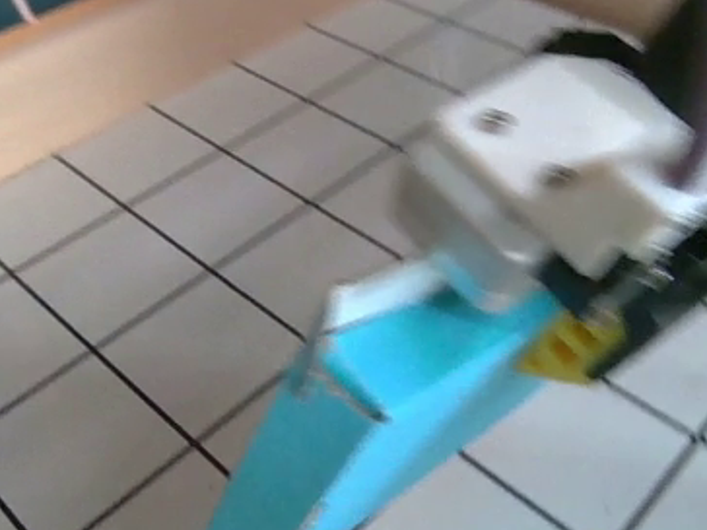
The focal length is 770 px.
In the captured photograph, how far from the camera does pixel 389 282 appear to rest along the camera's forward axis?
0.20m

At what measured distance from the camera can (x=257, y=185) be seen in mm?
598

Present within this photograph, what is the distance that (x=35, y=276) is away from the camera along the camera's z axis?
1.696 feet

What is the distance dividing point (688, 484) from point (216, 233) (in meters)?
0.34

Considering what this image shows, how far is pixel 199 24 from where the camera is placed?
675mm

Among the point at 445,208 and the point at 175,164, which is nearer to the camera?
the point at 445,208

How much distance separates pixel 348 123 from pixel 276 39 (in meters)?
0.16

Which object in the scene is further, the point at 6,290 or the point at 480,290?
the point at 6,290

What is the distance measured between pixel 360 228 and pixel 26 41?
0.28m

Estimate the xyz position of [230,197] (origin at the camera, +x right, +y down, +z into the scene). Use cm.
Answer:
(-9.5, -5.2, 58.7)

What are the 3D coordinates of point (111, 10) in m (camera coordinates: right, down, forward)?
(-0.191, -0.201, 0.599)

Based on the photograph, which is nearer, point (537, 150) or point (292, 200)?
point (537, 150)

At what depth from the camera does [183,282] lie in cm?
51.8

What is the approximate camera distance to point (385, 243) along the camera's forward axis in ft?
1.82

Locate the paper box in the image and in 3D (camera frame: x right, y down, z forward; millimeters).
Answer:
[377,439], at (6, 47, 208)

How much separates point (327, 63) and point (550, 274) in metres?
0.59

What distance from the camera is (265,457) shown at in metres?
0.23

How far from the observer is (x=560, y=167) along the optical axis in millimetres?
177
